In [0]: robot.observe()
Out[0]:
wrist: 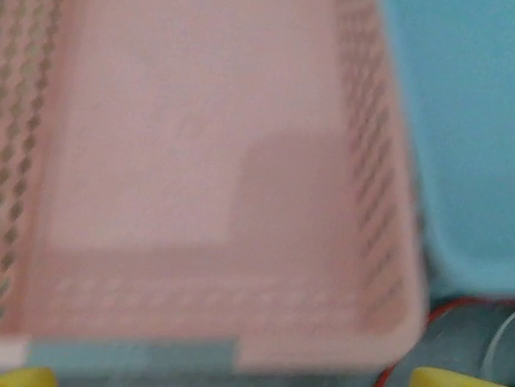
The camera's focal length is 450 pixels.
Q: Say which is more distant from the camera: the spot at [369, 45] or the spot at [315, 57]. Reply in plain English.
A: Looking at the spot at [369, 45] and the spot at [315, 57], the one further back is the spot at [315, 57].
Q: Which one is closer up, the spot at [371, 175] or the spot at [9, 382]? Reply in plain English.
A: Comparing the spot at [371, 175] and the spot at [9, 382], the smaller distance from the camera belongs to the spot at [9, 382].
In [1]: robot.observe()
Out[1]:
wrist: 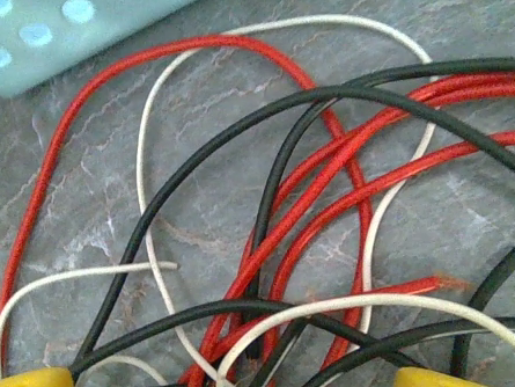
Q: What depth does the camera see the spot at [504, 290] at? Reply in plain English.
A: The spot at [504, 290] sits 10.5 cm from the camera.
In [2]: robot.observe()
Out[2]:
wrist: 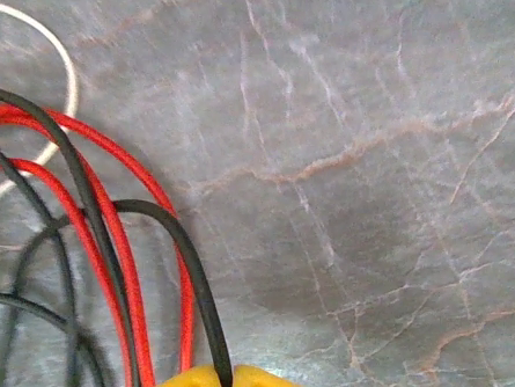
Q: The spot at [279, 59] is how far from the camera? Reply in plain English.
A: The camera depth at the spot at [279, 59] is 12.3 cm.
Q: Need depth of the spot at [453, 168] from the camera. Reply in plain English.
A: The spot at [453, 168] appears at a camera distance of 11.6 cm.
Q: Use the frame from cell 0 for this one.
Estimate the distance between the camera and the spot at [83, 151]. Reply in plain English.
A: The image puts the spot at [83, 151] at a depth of 29.0 cm.
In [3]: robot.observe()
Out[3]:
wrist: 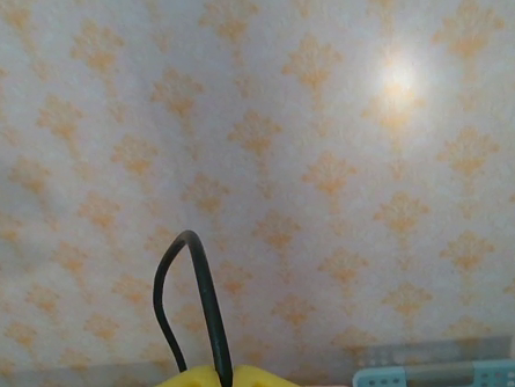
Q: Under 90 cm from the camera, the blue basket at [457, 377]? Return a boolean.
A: True
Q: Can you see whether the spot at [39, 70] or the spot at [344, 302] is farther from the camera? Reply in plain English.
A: Measured from the camera, the farther of the spot at [39, 70] and the spot at [344, 302] is the spot at [344, 302].
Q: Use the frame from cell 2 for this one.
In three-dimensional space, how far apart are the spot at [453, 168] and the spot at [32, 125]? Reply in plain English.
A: From the spot at [453, 168] to the spot at [32, 125] it is 11.7 cm.
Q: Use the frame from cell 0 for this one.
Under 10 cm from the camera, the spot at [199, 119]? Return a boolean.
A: False
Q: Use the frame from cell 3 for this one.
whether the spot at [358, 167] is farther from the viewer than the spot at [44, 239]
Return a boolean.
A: False
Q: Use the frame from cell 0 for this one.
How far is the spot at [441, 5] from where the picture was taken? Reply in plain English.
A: The z-distance from the camera to the spot at [441, 5] is 30.6 cm.
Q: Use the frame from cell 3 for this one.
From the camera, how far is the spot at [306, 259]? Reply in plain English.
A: The depth of the spot at [306, 259] is 56.0 cm.
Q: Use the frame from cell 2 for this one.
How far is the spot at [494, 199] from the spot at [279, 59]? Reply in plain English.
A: The straight-line distance between the spot at [494, 199] and the spot at [279, 59] is 6.5 cm.
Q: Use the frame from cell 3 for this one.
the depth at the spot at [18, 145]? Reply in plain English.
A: The camera depth at the spot at [18, 145] is 52.7 cm.
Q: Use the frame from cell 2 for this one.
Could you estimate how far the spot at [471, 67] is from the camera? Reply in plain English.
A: The camera depth at the spot at [471, 67] is 11.5 cm.
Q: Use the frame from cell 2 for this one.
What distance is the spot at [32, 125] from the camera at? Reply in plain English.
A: Along the camera's viewing axis, the spot at [32, 125] is 13.1 cm out.
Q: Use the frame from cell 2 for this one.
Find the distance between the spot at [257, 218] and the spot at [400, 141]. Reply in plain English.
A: A straight line from the spot at [257, 218] to the spot at [400, 141] would be 4.2 cm long.
